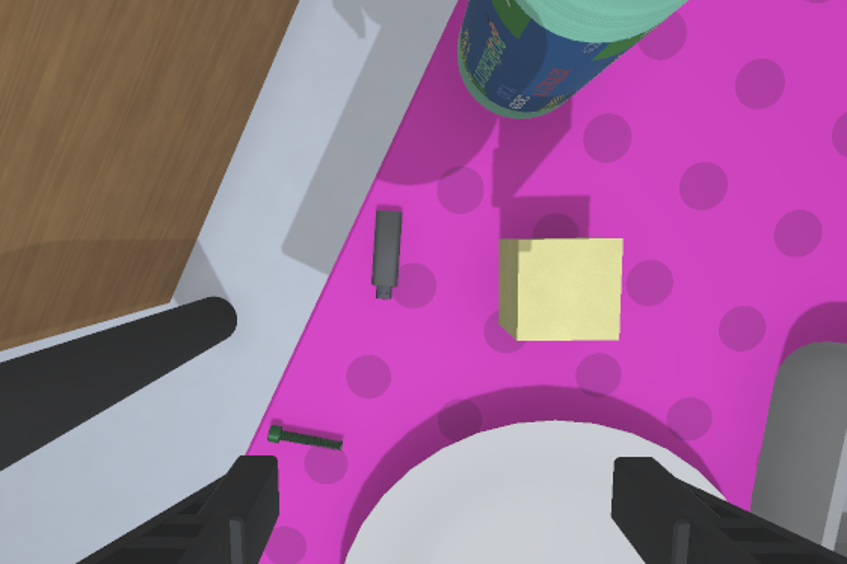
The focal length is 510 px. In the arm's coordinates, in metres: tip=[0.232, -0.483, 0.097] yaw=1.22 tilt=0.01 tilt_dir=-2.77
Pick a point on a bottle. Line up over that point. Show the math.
Bottle: at (571, 11)
Spot straight below the gripper: (419, 340)
Gap right in the image ≈ 0.039 m
Gap up in the image ≈ 0.118 m
Image right, in the arm's axes = (cos(yaw), sin(yaw)) = (cos(1.22), sin(1.22)) = (0.344, 0.939)
Image up, in the arm's axes = (-sin(yaw), cos(yaw)) = (-0.939, 0.344)
Move = gap right × image right + gap up × image up = 0.039 × (0.344, 0.939) + 0.118 × (-0.939, 0.344) = (-0.097, 0.077) m
Goal = tip + move = (0.232, -0.483) + (-0.097, 0.077) = (0.135, -0.406) m
Distance to move = √((-0.097)² + 0.077²) = 0.124 m
Lined up before moving (within 0.02 m)? 0.124 ≥ 0.02, so no
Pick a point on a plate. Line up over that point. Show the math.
Plate: at (511, 555)
Spot straight below the gripper: (419, 340)
Gap right in the image ≈ 0.052 m
Gap up in the image ≈ -0.122 m
Image right, in the arm's axes = (cos(yaw), sin(yaw)) = (cos(1.22), sin(1.22)) = (0.344, 0.939)
Image up, in the arm's axes = (-sin(yaw), cos(yaw)) = (-0.939, 0.344)
Move = gap right × image right + gap up × image up = 0.052 × (0.344, 0.939) + (-0.122) × (-0.939, 0.344) = (0.132, 0.007) m
Goal = tip + move = (0.232, -0.483) + (0.132, 0.007) = (0.364, -0.476) m
Distance to move = √(0.132² + 0.007²) = 0.132 m
Lined up before moving (within 0.02 m)? 0.132 ≥ 0.02, so no
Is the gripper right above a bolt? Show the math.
Bolt: at (301, 439)
Spot straight below the gripper: (419, 340)
Gap right in the image ≈ -0.064 m
Gap up in the image ≈ -0.053 m
Image right, in the arm's axes = (cos(yaw), sin(yaw)) = (cos(1.22), sin(1.22)) = (0.344, 0.939)
Image up, in the arm's axes = (-sin(yaw), cos(yaw)) = (-0.939, 0.344)
Move = gap right × image right + gap up × image up = -0.064 × (0.344, 0.939) + (-0.053) × (-0.939, 0.344) = (0.028, -0.078) m
Goal = tip + move = (0.232, -0.483) + (0.028, -0.078) = (0.260, -0.561) m
Distance to move = √(0.028² + (-0.078)²) = 0.083 m
Lined up (within 0.02 m)? 0.083 ≥ 0.02, so no
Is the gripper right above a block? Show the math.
Block: at (560, 288)
Spot straight below the gripper: (419, 340)
Gap right in the image ≈ 0.061 m
Gap up in the image ≈ 0.033 m
Image right, in the arm's axes = (cos(yaw), sin(yaw)) = (cos(1.22), sin(1.22)) = (0.344, 0.939)
Image up, in the arm's axes = (-sin(yaw), cos(yaw)) = (-0.939, 0.344)
Move = gap right × image right + gap up × image up = 0.061 × (0.344, 0.939) + 0.033 × (-0.939, 0.344) = (-0.010, 0.069) m
Goal = tip + move = (0.232, -0.483) + (-0.010, 0.069) = (0.222, -0.414) m
Distance to move = √((-0.010)² + 0.069²) = 0.070 m
Lined up (within 0.02 m)? 0.070 ≥ 0.02, so no
